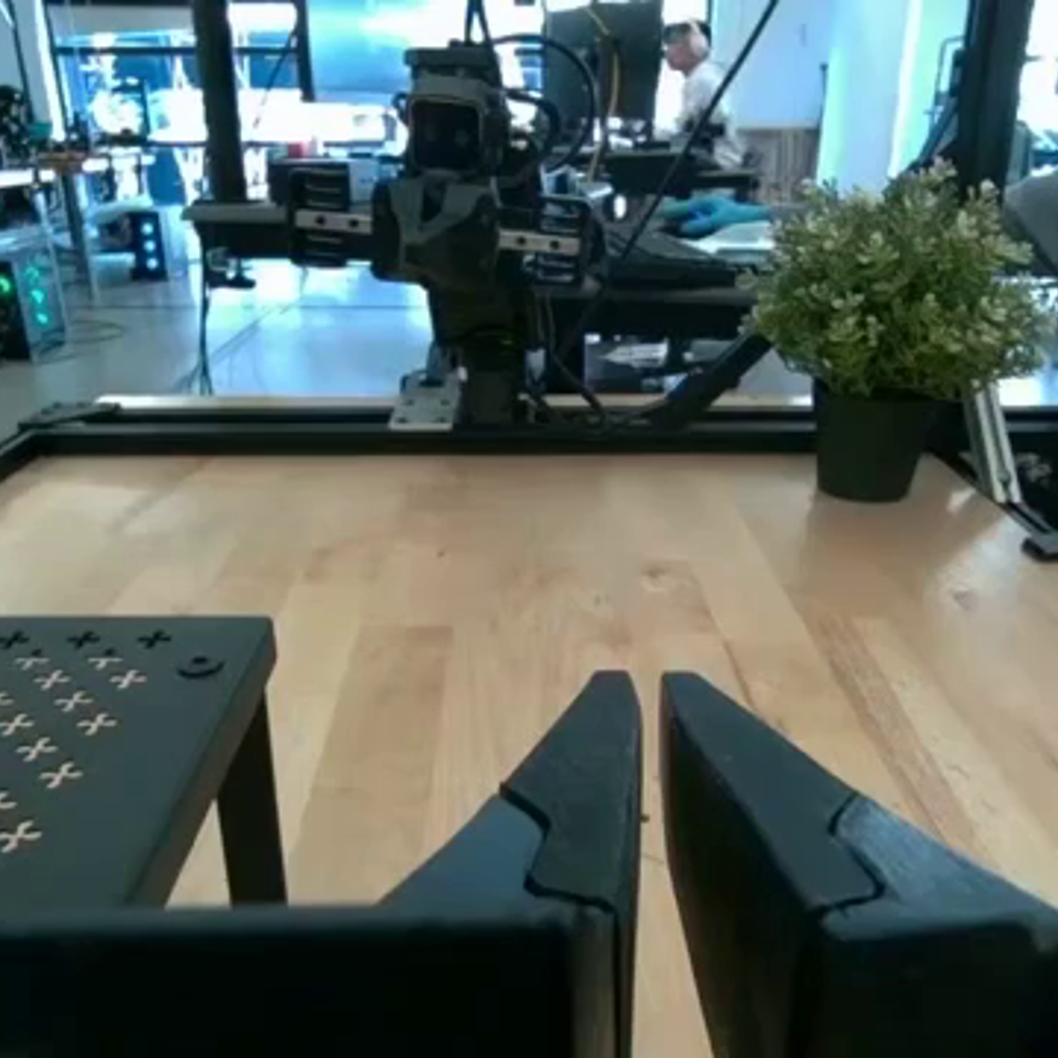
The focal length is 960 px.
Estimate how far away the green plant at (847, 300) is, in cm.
57.7
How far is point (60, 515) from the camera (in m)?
0.635
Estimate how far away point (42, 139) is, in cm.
498.5
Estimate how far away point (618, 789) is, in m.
0.075
